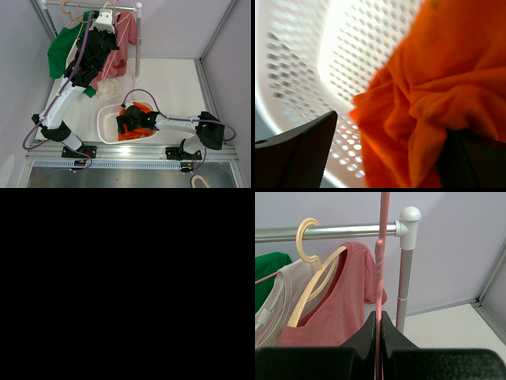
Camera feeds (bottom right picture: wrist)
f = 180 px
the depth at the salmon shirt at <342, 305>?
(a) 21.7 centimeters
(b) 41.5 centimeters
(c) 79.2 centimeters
(b)
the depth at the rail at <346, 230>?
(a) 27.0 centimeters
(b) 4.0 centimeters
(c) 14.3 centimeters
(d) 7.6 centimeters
(a)
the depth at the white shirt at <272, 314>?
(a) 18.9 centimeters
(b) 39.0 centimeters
(b)
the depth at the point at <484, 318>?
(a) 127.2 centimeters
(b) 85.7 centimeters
(b)
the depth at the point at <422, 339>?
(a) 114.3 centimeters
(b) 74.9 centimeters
(b)
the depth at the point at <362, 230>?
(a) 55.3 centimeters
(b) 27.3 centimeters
(b)
